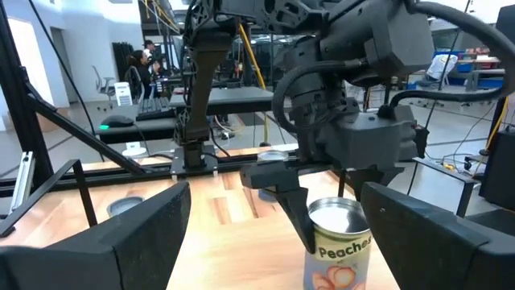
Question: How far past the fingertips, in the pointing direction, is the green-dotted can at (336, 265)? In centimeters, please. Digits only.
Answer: 9.8

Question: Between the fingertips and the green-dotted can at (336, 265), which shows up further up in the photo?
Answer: the fingertips

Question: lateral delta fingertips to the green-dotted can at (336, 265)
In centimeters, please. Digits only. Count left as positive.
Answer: -6.7

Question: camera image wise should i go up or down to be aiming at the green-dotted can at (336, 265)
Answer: down

